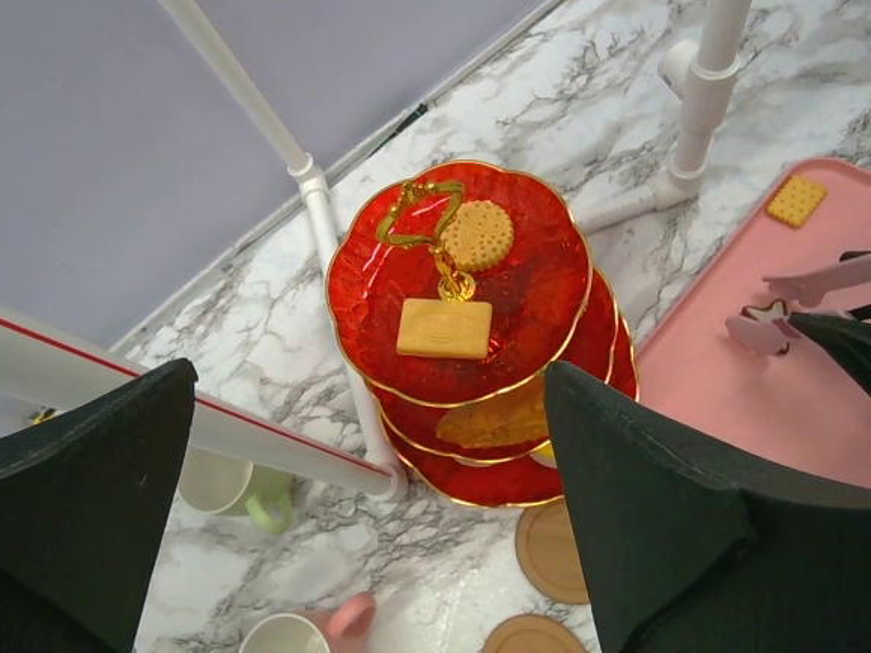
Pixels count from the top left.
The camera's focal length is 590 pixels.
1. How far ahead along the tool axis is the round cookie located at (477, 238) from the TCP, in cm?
Estimated 18.7 centimetres.
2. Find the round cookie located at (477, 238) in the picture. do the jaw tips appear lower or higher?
In the picture, the jaw tips appear lower than the round cookie located at (477, 238).
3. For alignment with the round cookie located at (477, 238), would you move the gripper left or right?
Right for the round cookie located at (477, 238).
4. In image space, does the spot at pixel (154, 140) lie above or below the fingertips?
The spot at pixel (154, 140) appears above the fingertips in the camera image.
